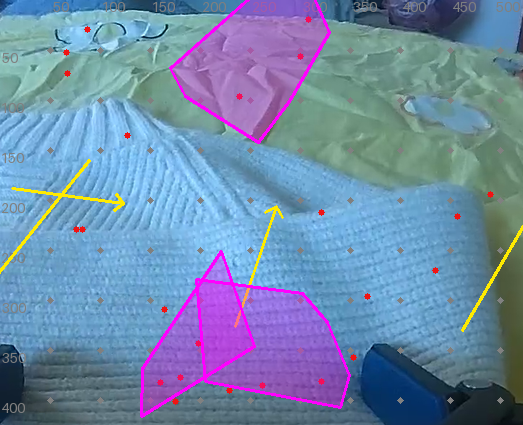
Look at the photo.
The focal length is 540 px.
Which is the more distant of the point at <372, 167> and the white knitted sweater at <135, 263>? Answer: The point at <372, 167>
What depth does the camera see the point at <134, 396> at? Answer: 5.3 inches
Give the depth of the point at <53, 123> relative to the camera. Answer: 10.9 inches
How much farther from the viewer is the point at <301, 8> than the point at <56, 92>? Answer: 45.8 inches
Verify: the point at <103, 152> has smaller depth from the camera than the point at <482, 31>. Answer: Yes
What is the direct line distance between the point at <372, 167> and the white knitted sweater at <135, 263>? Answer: 5.3 inches
